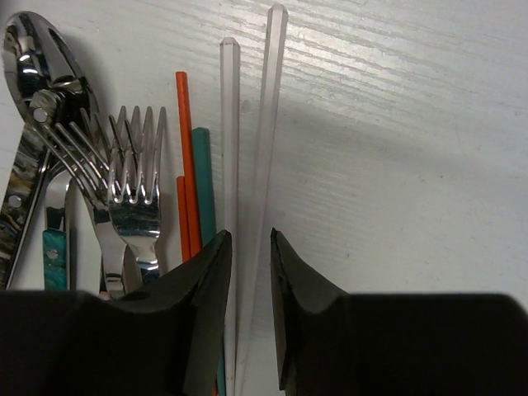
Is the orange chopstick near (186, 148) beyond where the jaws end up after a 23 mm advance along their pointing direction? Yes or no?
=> Yes.
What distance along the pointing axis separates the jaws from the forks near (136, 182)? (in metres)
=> The approach-axis offset between the TCP and the forks near (136, 182) is 0.019 m.
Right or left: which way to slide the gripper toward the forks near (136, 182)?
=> The forks near (136, 182) is positioned to the gripper's left.
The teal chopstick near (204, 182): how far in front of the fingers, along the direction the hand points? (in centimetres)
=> Depth-wise, along the approach, the teal chopstick near (204, 182) lies in front of the fingers by 2.5 cm.
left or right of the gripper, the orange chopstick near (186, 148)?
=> To bring the tool in line with the orange chopstick near (186, 148), nudge it left.
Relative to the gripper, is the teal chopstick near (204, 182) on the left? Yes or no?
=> Yes.
